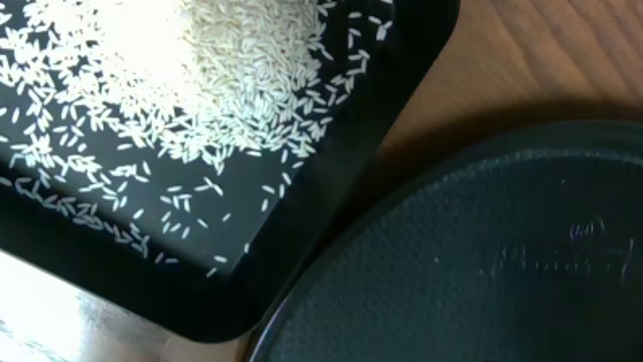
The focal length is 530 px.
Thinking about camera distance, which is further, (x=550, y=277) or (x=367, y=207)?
(x=550, y=277)

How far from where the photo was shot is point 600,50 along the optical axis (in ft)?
0.946

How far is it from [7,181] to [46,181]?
17mm

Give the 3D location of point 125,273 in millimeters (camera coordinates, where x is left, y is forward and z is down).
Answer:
(90, 230, 42)

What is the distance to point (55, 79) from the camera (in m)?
0.215

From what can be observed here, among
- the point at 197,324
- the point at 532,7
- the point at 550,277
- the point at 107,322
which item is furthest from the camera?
the point at 550,277

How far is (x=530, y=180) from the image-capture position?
28.8cm

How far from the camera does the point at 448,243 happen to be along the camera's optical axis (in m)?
0.283

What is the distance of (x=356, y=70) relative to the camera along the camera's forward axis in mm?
251

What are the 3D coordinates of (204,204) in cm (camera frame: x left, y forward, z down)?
(5.6, 24.5, 1.1)

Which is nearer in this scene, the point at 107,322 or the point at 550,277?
the point at 107,322

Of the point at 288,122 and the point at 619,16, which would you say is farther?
the point at 619,16

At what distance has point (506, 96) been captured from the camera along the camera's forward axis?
27.9 centimetres

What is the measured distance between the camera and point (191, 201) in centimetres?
24.3

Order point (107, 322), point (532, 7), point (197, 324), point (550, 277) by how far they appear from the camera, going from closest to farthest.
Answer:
point (197, 324), point (107, 322), point (532, 7), point (550, 277)

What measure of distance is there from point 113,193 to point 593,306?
10.88 inches

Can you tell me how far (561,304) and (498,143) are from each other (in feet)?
0.363

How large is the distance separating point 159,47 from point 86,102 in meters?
0.040

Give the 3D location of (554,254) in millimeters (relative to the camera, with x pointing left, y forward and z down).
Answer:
(-128, 304, 41)

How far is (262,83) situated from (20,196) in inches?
4.73

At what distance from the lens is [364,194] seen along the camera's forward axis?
270 millimetres

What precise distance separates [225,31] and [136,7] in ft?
0.127

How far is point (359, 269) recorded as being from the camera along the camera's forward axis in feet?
0.891
